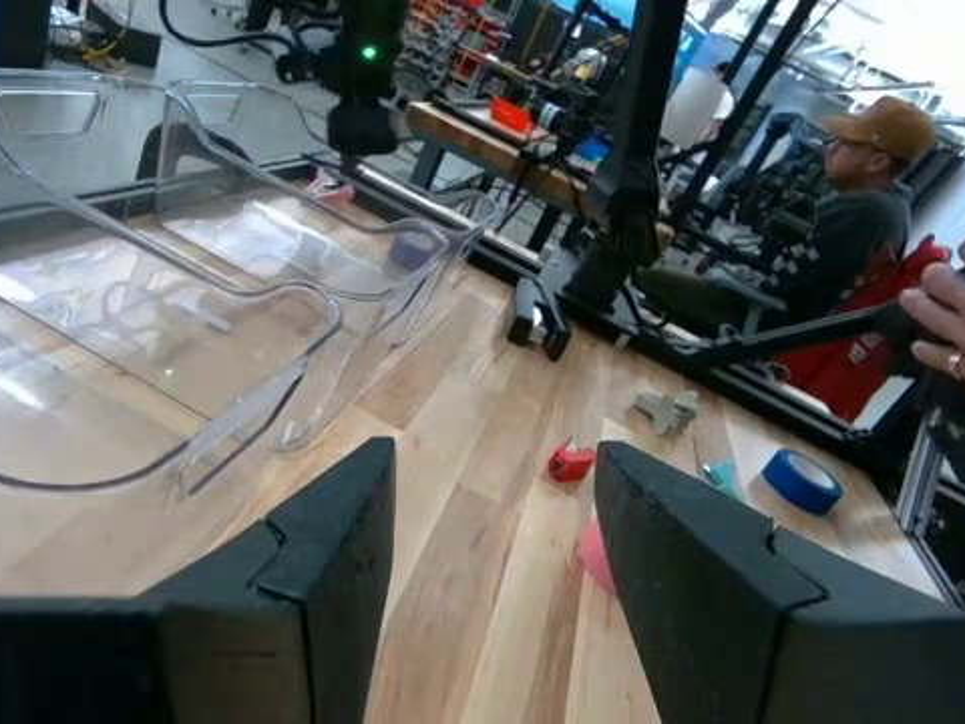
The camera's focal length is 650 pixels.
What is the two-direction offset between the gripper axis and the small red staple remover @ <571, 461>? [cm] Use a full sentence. In the gripper frame, pointing the fingers straight at the small red staple remover @ <571, 461> calls for a shift of 7.9 cm right and 15.8 cm down.
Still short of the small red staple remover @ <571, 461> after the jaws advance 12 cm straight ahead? yes
